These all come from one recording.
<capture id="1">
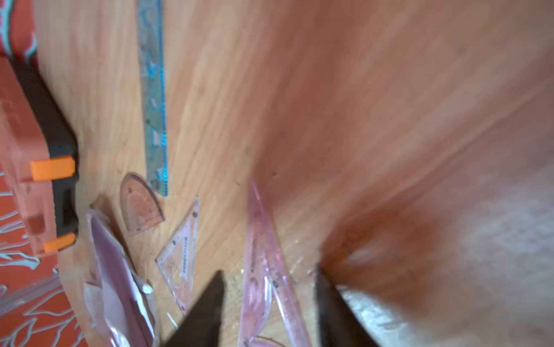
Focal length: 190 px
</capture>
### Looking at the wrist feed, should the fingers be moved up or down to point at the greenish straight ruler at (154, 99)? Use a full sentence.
In image space, the end effector points at the greenish straight ruler at (154, 99) after moving up.

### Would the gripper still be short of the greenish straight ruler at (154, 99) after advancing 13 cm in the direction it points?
no

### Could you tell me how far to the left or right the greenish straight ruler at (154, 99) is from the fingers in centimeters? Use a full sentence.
With respect to the gripper tips, the lateral displacement of the greenish straight ruler at (154, 99) is 9 cm to the left.

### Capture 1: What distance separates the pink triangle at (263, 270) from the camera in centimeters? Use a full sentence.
Judging by eye, the pink triangle at (263, 270) is 12 cm from the camera.

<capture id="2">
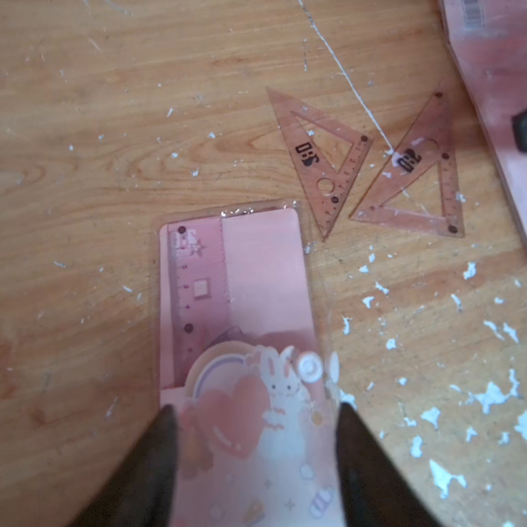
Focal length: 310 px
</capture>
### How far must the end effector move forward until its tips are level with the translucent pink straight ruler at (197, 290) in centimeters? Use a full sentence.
The translucent pink straight ruler at (197, 290) lies ahead of the gripper tips, along the gripper axis, by 7 cm.

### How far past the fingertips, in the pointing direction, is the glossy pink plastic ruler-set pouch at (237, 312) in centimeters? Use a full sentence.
The approach-axis offset between the TCP and the glossy pink plastic ruler-set pouch at (237, 312) is 7 cm.

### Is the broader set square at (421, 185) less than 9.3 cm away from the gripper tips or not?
no

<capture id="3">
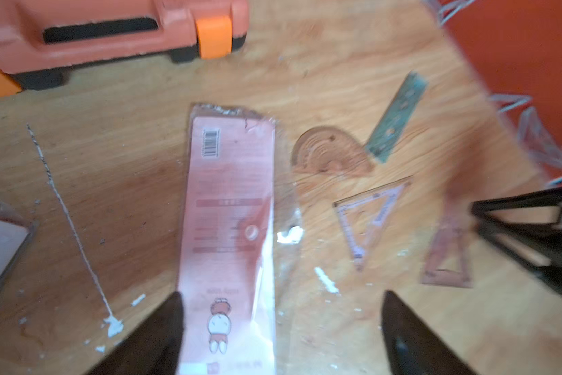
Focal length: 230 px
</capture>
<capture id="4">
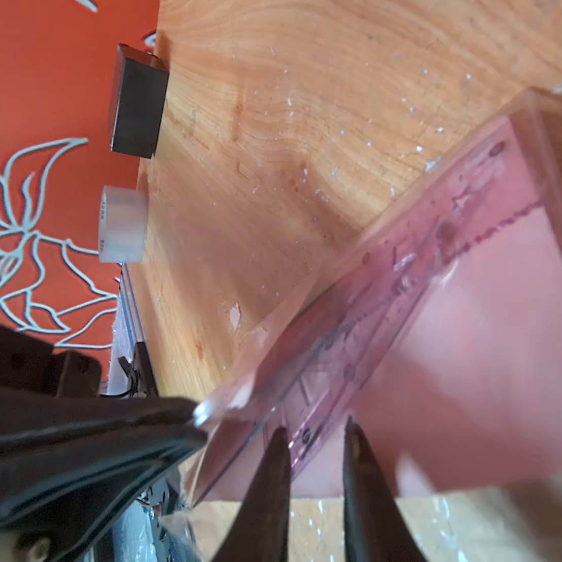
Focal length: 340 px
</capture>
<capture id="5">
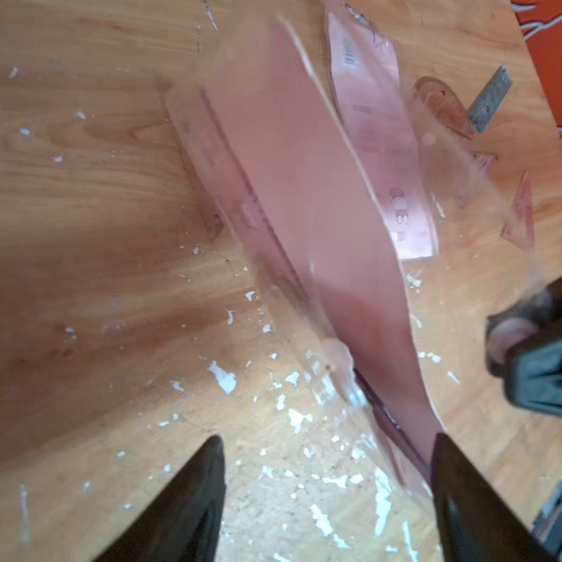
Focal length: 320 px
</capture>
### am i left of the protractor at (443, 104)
yes

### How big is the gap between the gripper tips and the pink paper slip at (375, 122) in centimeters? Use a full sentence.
The pink paper slip at (375, 122) is located 27 cm from the end effector's fingertips.

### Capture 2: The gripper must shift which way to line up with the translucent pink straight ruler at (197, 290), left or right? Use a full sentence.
Relative to my fingers, the translucent pink straight ruler at (197, 290) is on my left.

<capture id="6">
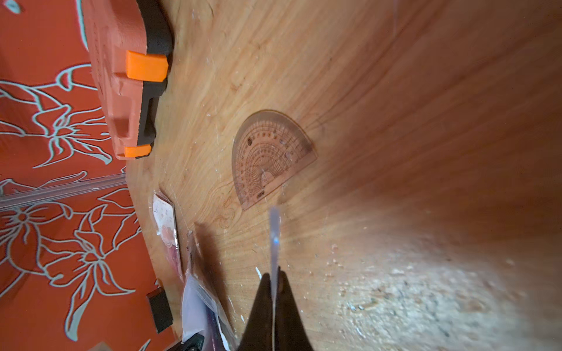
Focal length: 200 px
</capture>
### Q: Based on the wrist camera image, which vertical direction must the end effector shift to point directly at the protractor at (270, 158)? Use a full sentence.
In the camera picture, the vertical way to aim at the protractor at (270, 158) is up.

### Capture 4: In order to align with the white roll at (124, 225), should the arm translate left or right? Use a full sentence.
To line up with the white roll at (124, 225), the gripper must shift left.

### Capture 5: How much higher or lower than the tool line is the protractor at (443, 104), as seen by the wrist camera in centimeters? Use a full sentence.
In the eye-in-hand camera, the up/down gap between the gripper's aim and the protractor at (443, 104) is 9 cm up.

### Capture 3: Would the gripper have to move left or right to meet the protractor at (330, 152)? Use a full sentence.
Relative to the end effector, the protractor at (330, 152) falls on the right.

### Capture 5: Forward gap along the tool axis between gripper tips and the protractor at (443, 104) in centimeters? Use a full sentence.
Moving straight along its axis, the tool tip reaches the level of the protractor at (443, 104) after 35 cm.

